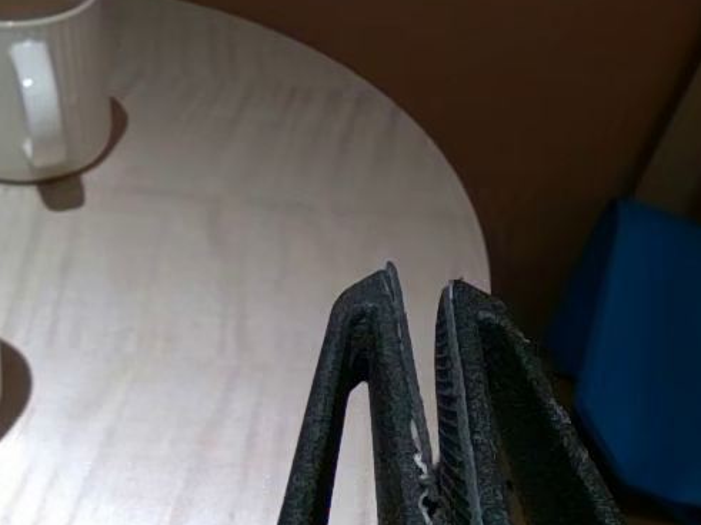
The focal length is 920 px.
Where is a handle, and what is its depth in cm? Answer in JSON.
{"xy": [46, 149], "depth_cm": 47.2}
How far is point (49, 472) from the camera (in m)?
0.37
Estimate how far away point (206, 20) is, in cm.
68.4
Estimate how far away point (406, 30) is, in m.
0.77
